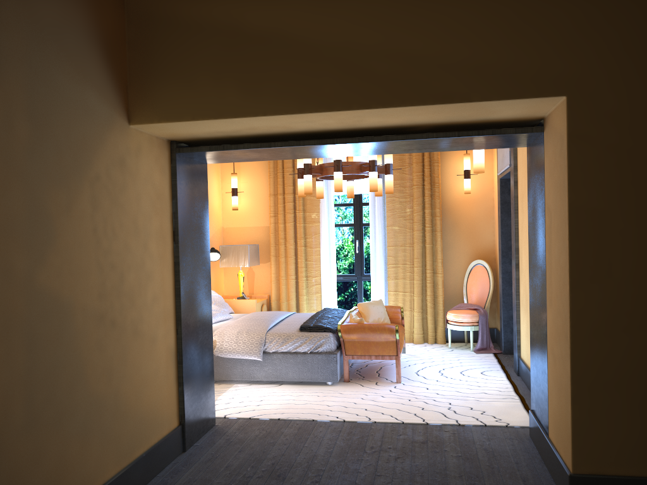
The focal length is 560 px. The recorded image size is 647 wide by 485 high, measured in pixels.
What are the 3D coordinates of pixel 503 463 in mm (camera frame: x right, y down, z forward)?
(1170, 1356, 3634)

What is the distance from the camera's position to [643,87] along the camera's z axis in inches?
113

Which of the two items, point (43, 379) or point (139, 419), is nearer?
point (43, 379)

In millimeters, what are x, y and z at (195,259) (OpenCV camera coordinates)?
(-962, 37, 4211)

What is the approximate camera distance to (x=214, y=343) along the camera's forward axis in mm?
5735

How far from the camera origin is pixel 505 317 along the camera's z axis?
688 cm

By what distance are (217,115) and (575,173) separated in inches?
79.2

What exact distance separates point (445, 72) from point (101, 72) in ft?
6.20

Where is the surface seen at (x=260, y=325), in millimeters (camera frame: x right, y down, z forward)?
(-671, 761, 5980)

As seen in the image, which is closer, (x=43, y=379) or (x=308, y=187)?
(x=43, y=379)

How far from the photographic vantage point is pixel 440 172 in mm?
7578

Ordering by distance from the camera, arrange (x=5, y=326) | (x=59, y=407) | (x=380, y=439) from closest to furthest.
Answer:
(x=5, y=326)
(x=59, y=407)
(x=380, y=439)

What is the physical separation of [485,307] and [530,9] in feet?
16.2

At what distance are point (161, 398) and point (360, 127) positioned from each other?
2211mm

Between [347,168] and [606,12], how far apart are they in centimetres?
315

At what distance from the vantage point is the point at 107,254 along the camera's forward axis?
311 centimetres

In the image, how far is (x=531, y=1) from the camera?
2954 mm

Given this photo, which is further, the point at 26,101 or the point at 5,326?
the point at 26,101

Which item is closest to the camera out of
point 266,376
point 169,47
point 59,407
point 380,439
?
point 59,407

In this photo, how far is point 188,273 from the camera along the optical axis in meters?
4.08

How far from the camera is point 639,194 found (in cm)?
289

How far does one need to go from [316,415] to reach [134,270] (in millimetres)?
2096

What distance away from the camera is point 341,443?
4070mm
